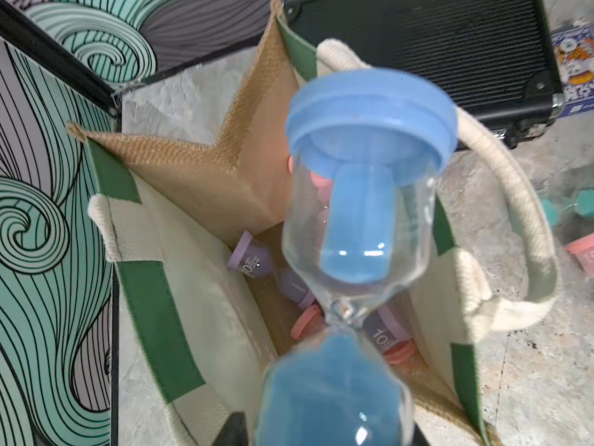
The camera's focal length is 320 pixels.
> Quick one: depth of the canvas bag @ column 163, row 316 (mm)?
179 millimetres
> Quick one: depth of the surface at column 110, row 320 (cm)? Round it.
52 centimetres
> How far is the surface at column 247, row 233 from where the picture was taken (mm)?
349 millimetres
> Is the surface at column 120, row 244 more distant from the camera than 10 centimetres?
yes
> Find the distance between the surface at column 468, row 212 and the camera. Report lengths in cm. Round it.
36 centimetres
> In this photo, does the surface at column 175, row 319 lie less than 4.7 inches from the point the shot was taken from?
no
